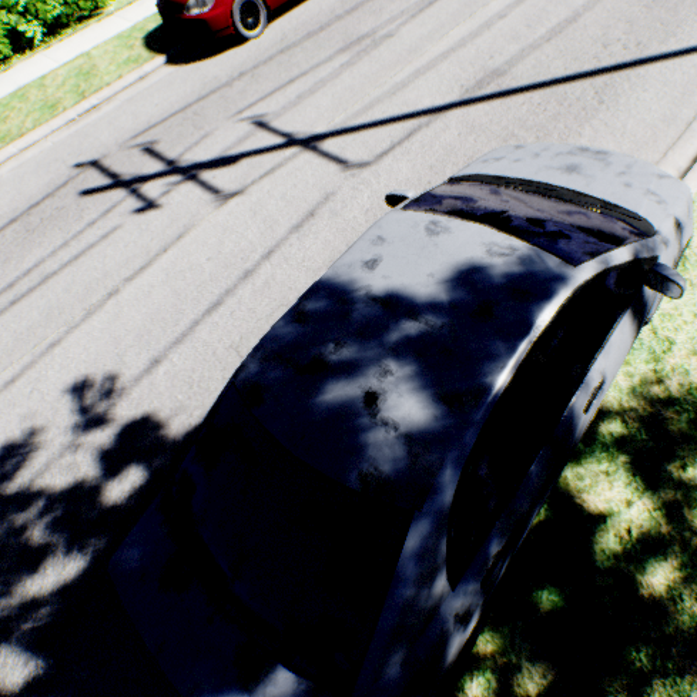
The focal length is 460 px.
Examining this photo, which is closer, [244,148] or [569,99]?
[569,99]

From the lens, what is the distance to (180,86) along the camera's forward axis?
320 inches

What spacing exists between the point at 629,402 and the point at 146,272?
5.28 metres

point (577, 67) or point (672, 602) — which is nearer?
point (672, 602)

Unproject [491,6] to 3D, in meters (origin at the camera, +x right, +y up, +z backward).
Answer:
(2.43, 5.79, -7.33)

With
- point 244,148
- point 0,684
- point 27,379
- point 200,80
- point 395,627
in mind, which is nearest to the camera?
point 395,627

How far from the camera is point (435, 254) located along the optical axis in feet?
8.52

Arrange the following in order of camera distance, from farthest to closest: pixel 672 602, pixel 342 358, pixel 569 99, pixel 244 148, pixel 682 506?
pixel 244 148, pixel 569 99, pixel 682 506, pixel 672 602, pixel 342 358

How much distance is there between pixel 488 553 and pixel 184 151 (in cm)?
688

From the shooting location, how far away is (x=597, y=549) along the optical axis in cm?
295

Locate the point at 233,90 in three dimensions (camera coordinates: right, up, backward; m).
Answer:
(-1.87, 4.29, -7.64)

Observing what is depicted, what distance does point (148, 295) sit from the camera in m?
5.43

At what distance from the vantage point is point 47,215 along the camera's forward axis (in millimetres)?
6796

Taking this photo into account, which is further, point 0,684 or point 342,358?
point 0,684

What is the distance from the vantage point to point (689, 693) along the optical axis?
2488 millimetres

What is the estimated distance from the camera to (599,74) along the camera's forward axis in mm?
5749

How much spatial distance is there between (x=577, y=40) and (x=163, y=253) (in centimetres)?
655

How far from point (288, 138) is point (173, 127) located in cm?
216

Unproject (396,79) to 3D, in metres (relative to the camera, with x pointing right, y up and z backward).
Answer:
(0.76, 4.10, -6.75)

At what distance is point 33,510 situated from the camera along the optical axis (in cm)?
430

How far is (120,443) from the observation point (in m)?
4.45

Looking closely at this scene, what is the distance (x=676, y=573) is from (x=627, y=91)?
18.5 ft

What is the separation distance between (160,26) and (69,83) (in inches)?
87.5
